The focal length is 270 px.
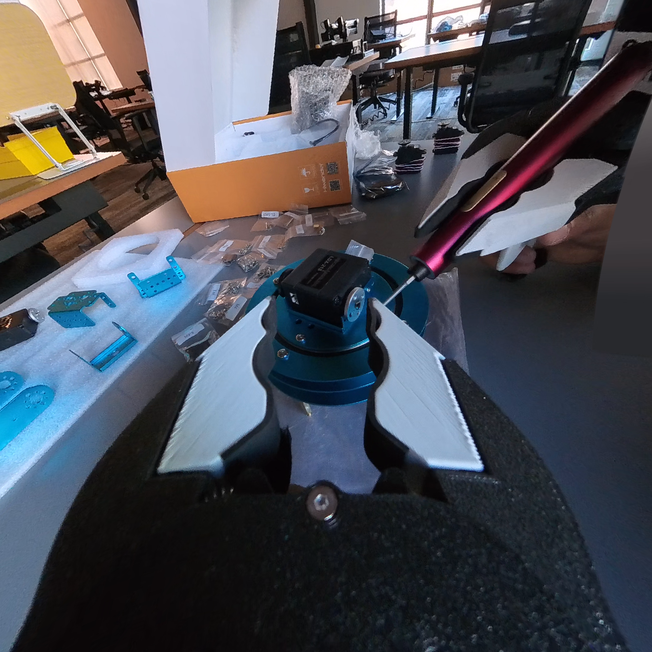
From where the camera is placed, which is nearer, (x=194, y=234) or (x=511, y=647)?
(x=511, y=647)

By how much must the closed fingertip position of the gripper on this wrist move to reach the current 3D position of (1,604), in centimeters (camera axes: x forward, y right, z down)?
(0.7, -18.9, 17.7)

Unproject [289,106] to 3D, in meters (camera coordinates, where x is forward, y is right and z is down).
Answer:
(1.980, -0.264, -1.591)

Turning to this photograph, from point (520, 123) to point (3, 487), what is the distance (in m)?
0.45

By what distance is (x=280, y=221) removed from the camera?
0.43 metres

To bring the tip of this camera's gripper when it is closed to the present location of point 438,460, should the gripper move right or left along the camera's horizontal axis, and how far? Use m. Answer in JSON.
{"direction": "right", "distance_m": 0.026}

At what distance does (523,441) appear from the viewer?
6.7 cm

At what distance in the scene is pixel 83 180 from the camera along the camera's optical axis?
0.93 meters

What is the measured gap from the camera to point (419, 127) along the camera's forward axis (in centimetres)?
327.6

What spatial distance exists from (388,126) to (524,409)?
427.8 cm

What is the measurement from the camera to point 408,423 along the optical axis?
0.233ft

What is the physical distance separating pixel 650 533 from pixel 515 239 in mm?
163

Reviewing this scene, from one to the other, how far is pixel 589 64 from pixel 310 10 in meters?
4.47

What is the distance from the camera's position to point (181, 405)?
7.5 centimetres

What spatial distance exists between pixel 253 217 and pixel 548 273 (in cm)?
41.6

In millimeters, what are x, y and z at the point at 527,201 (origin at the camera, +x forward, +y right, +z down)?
(146, 108, -66)

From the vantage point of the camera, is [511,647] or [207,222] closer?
[511,647]

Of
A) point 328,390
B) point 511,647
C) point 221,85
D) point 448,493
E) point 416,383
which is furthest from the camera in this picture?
point 221,85

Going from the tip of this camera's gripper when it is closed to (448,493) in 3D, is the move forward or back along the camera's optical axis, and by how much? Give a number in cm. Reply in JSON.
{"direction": "back", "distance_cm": 9.6}

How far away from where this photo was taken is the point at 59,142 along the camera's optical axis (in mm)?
1036

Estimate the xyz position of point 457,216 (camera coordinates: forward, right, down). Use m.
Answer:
(0.155, 0.074, -0.062)

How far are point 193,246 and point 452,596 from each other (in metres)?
0.48

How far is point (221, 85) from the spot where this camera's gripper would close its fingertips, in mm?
650

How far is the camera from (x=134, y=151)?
9.431 ft

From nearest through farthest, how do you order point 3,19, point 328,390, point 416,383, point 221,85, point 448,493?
point 448,493 → point 416,383 → point 328,390 → point 221,85 → point 3,19

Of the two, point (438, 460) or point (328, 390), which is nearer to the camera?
point (438, 460)

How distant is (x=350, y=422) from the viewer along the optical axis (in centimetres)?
19.9
